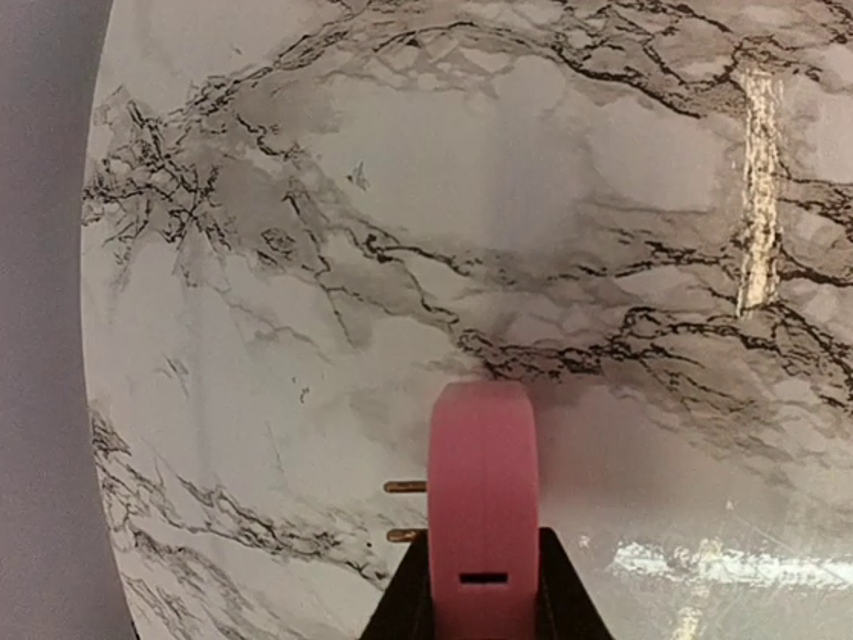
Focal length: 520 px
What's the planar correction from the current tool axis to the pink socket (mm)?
1 mm to the left and 32 mm up in the gripper frame.
